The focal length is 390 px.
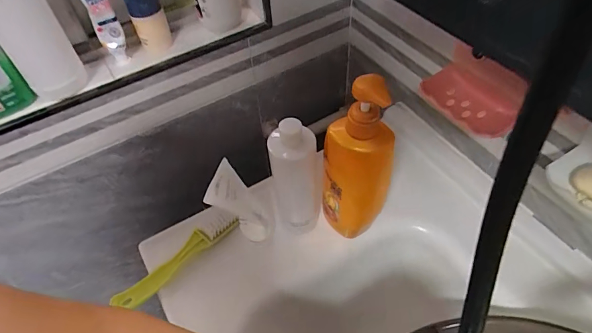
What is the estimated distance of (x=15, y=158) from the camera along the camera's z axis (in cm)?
57.8

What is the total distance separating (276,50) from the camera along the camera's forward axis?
2.438 feet

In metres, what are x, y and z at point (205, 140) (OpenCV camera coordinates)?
(-0.172, -0.049, 0.746)

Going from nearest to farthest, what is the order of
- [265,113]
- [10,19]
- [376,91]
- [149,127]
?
[376,91] → [10,19] → [149,127] → [265,113]

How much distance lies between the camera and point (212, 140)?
75.5 centimetres

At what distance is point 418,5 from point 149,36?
0.410m

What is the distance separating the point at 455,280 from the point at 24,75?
27.40 inches

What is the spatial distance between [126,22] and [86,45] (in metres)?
0.080

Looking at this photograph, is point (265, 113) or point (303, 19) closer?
point (303, 19)

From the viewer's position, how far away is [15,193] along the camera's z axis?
611mm

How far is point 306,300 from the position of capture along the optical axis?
59.4 centimetres

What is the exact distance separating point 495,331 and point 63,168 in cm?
67.8

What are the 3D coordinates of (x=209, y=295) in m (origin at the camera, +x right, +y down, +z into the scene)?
(-0.123, 0.184, 0.561)

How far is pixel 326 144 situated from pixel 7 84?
43.2 cm

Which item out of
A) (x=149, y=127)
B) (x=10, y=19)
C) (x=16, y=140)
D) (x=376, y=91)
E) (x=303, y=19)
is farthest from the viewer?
(x=303, y=19)

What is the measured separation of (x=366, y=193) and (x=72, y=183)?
491mm

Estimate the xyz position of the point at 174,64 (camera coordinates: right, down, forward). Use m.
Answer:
(-0.200, -0.169, 0.645)

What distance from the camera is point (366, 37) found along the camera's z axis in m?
0.846

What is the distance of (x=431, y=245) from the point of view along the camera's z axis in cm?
60.7

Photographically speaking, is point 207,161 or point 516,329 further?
point 207,161

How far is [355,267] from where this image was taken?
61.7 cm

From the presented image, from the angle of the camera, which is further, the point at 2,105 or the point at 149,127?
the point at 149,127

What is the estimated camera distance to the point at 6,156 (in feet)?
1.865
